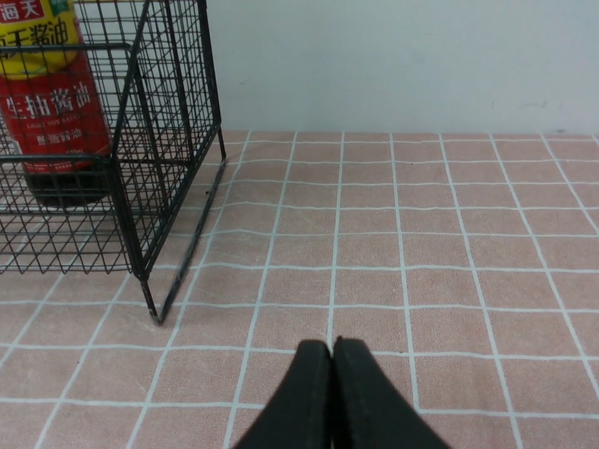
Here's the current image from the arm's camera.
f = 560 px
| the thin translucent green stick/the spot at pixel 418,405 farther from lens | Can't see any thin translucent green stick. |
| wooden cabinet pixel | Not visible. |
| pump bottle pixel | Pump bottle not found. |
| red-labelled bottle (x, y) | 48,118 |
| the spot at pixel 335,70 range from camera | 548 millimetres. |
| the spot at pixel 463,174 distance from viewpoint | 496 millimetres. |
